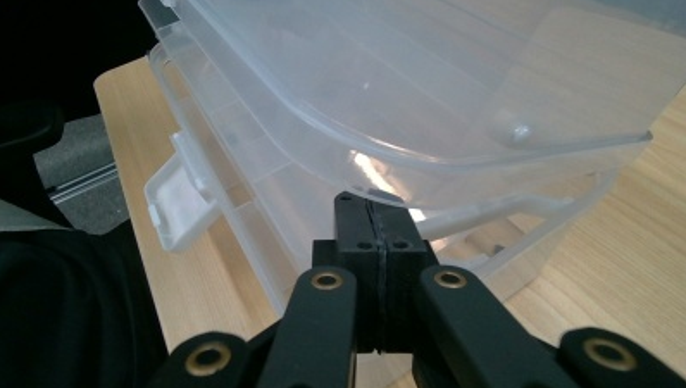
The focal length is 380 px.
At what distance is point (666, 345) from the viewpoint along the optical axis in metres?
0.226

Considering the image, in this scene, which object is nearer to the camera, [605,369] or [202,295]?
[605,369]

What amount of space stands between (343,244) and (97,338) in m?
0.272

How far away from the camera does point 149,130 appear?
0.421 metres

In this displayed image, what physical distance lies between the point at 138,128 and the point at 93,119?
4.365 feet

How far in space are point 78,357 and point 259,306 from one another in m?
0.125

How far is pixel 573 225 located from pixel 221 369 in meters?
0.298

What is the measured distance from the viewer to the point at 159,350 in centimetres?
27.2

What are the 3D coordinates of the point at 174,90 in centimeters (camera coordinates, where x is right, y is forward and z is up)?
(-13.6, 29.8, 8.4)

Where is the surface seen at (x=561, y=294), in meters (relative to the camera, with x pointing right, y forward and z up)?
(0.145, 0.252, -0.067)

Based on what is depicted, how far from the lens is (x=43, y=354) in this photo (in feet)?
0.789

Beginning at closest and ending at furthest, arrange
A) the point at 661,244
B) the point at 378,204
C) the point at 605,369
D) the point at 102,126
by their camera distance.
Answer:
the point at 605,369 → the point at 378,204 → the point at 661,244 → the point at 102,126

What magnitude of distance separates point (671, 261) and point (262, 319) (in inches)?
11.15

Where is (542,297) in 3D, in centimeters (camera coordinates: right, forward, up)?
(13.3, 25.2, -6.9)

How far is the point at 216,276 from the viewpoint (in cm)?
29.0

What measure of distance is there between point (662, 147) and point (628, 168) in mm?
42

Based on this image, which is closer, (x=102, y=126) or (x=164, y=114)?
(x=164, y=114)

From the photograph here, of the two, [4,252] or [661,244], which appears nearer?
[661,244]

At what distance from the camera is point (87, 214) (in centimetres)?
119.9

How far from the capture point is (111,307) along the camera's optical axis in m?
0.289

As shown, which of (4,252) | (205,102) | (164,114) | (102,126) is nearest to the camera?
(205,102)

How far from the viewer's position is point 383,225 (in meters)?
0.096

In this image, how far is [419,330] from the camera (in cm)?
7.9
